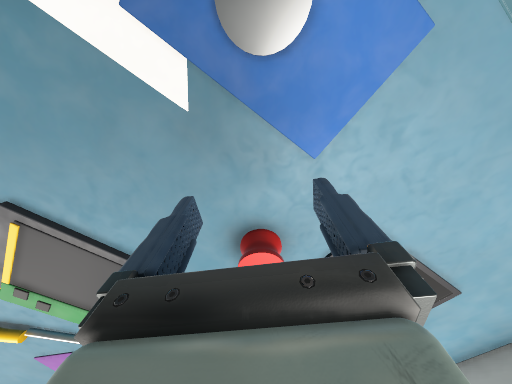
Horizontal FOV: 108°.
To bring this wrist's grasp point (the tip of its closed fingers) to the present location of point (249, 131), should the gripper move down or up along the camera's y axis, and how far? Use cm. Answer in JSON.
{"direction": "up", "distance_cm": 8.4}

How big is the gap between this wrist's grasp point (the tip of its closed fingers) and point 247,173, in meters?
0.111

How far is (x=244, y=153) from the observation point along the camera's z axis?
246mm

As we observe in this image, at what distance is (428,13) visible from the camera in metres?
0.181

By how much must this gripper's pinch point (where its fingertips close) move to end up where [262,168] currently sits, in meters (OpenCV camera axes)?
(0.010, -0.041, 0.102)

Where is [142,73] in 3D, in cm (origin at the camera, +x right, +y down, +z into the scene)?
(-12.5, -13.1, 20.5)

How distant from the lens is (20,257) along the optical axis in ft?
1.033

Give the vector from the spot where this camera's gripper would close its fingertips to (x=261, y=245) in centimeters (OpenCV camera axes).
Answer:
(0.9, 7.2, 12.5)

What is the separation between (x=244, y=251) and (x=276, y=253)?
0.055 m

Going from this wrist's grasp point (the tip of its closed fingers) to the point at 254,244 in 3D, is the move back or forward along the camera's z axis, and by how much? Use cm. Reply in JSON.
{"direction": "forward", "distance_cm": 13.0}

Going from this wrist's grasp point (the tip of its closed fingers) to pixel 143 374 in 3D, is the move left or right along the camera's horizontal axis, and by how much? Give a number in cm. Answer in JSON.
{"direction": "left", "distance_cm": 2.4}

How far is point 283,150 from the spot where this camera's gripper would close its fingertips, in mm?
116

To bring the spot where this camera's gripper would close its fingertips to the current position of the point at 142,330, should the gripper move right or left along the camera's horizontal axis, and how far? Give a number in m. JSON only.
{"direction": "left", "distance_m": 0.030}

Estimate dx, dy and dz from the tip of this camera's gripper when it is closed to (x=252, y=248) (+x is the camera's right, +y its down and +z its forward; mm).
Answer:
(-4, 76, 124)

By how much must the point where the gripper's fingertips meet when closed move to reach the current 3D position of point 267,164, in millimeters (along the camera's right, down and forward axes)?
(17, -46, 99)

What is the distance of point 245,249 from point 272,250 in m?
0.049

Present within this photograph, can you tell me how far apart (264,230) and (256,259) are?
0.051m

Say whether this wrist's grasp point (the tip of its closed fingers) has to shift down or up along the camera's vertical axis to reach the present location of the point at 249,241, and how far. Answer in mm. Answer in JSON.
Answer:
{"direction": "down", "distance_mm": 70}

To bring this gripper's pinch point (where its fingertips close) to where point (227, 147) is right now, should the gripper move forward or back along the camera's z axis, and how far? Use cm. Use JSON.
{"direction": "forward", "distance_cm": 8.9}

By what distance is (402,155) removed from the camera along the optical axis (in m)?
0.246
